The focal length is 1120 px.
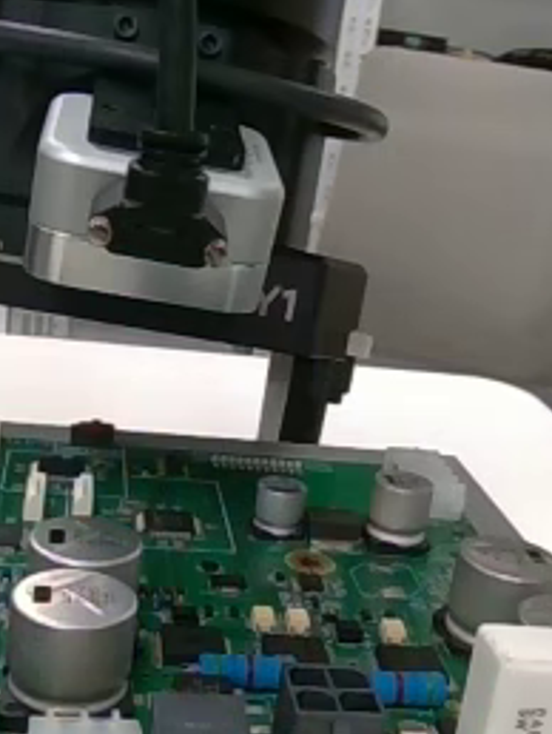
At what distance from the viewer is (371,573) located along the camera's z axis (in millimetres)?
219

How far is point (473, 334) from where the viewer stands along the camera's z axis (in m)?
1.813

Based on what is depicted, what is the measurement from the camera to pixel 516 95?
1.826 m

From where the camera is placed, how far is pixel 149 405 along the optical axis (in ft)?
2.449

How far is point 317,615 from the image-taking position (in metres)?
0.200

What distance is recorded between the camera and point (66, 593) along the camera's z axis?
164 millimetres

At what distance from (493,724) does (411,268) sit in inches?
66.87

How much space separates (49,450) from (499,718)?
0.478 ft

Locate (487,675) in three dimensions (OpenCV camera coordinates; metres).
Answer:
(0.028, 0.041, 0.146)

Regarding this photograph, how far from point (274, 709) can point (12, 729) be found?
40mm

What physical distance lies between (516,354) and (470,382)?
35.98 inches

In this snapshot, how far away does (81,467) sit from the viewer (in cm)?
25.2

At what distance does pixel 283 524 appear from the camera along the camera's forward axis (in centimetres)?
22.8

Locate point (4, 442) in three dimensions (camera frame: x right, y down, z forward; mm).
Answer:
(-64, 18, 262)

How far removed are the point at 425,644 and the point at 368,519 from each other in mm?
46

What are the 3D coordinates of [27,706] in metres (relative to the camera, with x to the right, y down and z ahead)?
(-0.036, 0.049, 0.157)

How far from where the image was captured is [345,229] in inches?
71.91

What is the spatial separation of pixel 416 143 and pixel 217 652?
5.621 feet
